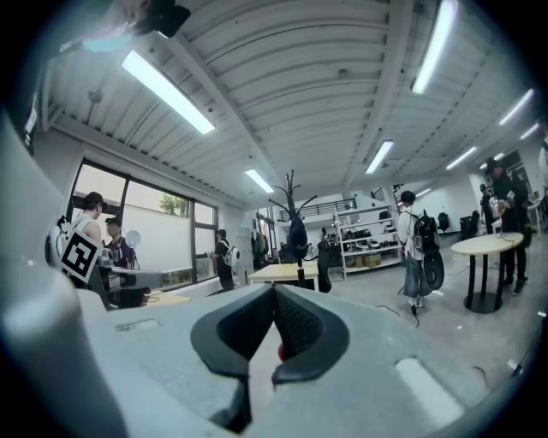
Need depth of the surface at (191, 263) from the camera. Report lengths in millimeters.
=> 2743 mm
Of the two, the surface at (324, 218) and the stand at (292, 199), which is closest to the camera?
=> the stand at (292, 199)
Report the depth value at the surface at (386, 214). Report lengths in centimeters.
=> 313.7 cm
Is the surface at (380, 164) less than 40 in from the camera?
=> no
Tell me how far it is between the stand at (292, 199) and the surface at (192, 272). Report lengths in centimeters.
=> 313.3 cm
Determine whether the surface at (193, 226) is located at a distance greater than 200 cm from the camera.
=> yes
